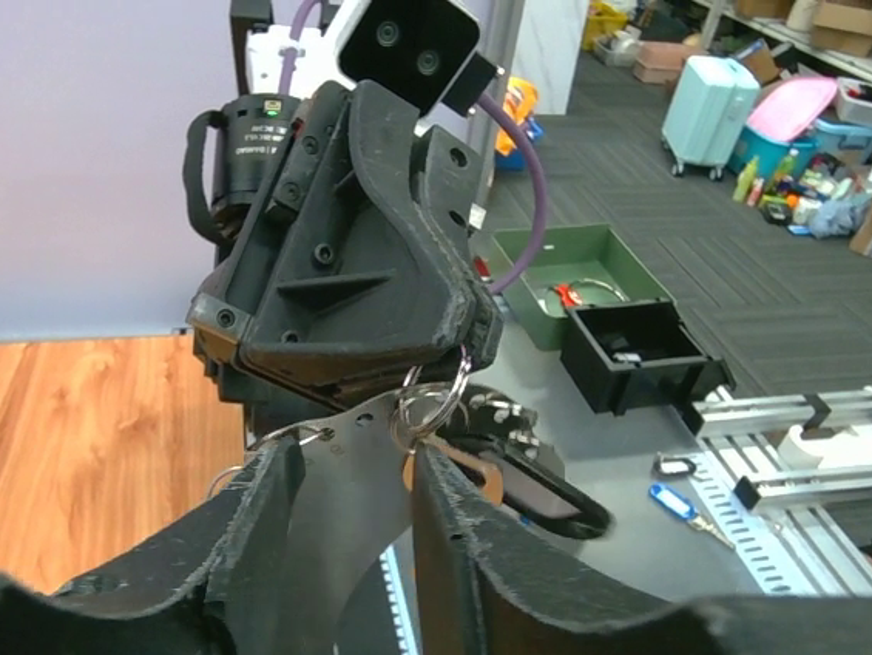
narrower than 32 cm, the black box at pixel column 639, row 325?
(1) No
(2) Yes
(2) Yes
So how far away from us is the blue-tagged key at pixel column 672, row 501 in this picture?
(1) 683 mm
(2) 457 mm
(1) 683 mm
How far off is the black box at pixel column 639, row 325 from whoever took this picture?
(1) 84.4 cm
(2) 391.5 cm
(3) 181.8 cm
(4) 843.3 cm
(1) 84.4 cm
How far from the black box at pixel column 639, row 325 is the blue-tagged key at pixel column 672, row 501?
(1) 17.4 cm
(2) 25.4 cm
(2) 25.4 cm
